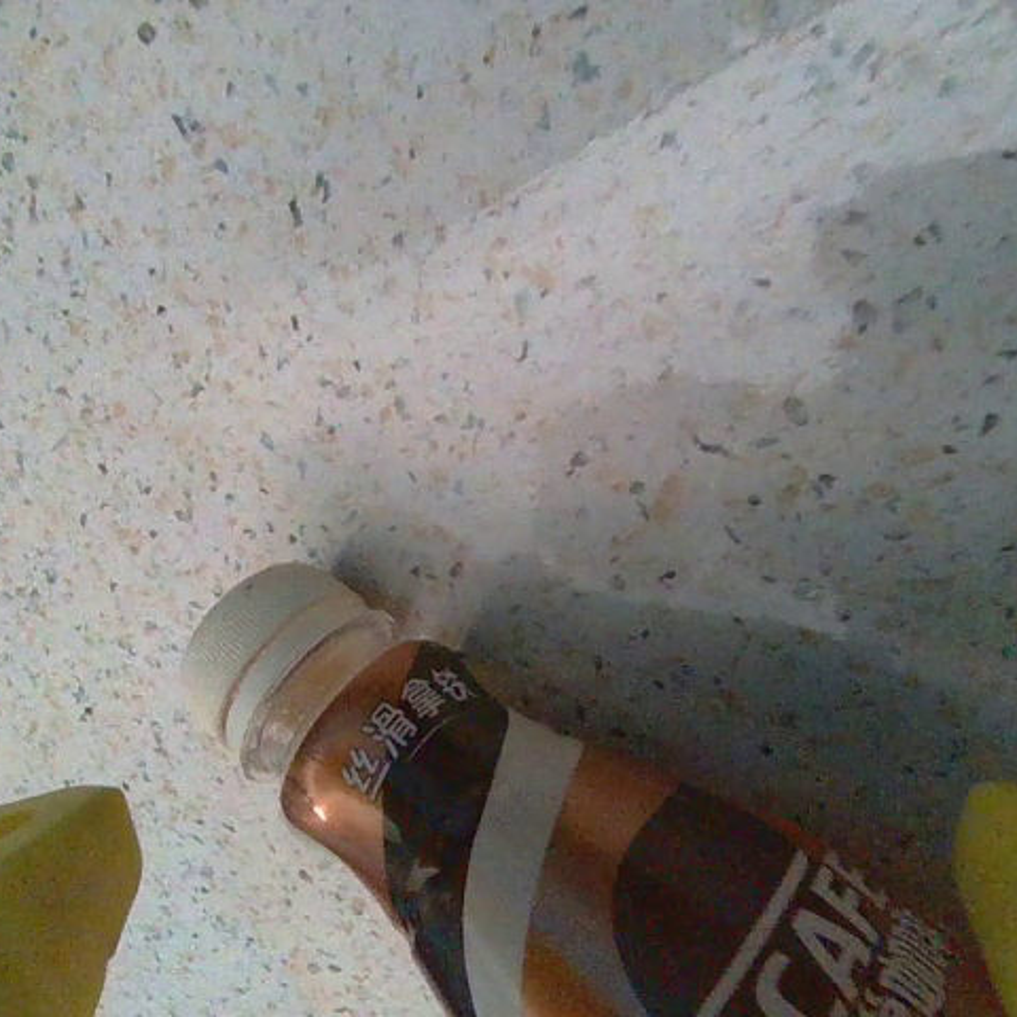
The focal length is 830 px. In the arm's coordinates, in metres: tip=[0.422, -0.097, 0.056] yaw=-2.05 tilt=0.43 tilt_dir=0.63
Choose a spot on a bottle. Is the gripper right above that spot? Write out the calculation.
Bottle: at (549, 850)
Going straight down, the gripper lands at: (645, 663)
Gap right in the image ≈ -0.002 m
Gap up in the image ≈ -0.009 m
Image right, in the arm's axes = (cos(yaw), sin(yaw)) = (cos(-2.05), sin(-2.05)) = (-0.461, -0.887)
Image up, in the arm's axes = (-sin(yaw), cos(yaw)) = (0.887, -0.461)
Move = gap right × image right + gap up × image up = -0.002 × (-0.461, -0.887) + (-0.009) × (0.887, -0.461) = (-0.007, 0.006) m
Target = tip + move = (0.422, -0.097) + (-0.007, 0.006) = (0.415, -0.091) m
Length of the move = √((-0.007)² + 0.006²) = 0.009 m
Lined up (within 0.02 m)? 0.009 < 0.02, so yes
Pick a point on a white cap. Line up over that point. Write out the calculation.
White cap: at (276, 647)
Going straight down, the gripper lands at: (645, 663)
Gap right in the image ≈ -0.050 m
Gap up in the image ≈ 0.007 m
Image right, in the arm's axes = (cos(yaw), sin(yaw)) = (cos(-2.05), sin(-2.05)) = (-0.461, -0.887)
Image up, in the arm's axes = (-sin(yaw), cos(yaw)) = (0.887, -0.461)
Move = gap right × image right + gap up × image up = -0.050 × (-0.461, -0.887) + 0.007 × (0.887, -0.461) = (0.029, 0.041) m
Target = tip + move = (0.422, -0.097) + (0.029, 0.041) = (0.451, -0.056) m
Length of the move = √(0.029² + 0.041²) = 0.050 m
Lined up already (within 0.02 m)? 0.050 ≥ 0.02, so no
